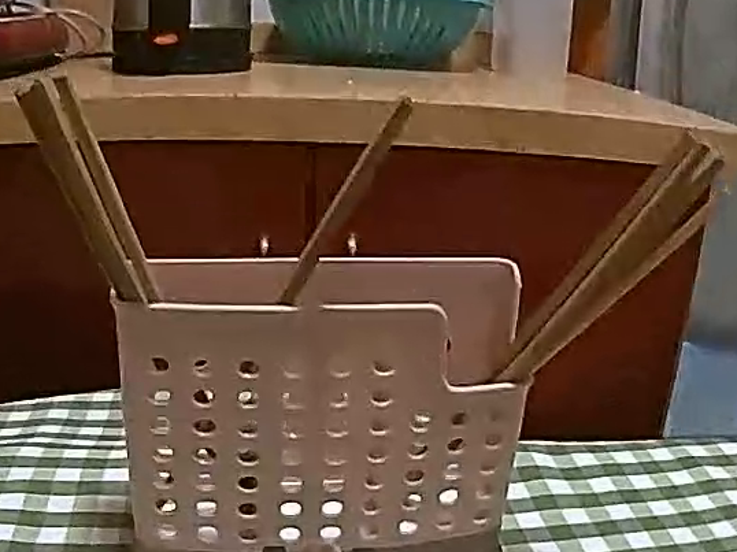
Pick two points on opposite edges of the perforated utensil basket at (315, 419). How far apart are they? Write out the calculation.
Physical span ≈ 17.6 cm
Edge pixels: (126, 429), (524, 405)
Apparent span = √((524 - 126)² + (429 - 405)²) = 399 px
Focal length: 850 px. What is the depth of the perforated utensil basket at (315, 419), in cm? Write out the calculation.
Distance from the camera = focal length · physical span / apparent span = 850 · 17.6 / 399 = 37.5 cm
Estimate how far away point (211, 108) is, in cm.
64.4
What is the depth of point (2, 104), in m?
0.63
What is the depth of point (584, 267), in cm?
34.0
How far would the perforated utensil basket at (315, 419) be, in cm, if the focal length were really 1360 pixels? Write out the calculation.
Distance from the camera = focal length · physical span / apparent span = 1360 · 17.6 / 399 = 60.0 cm
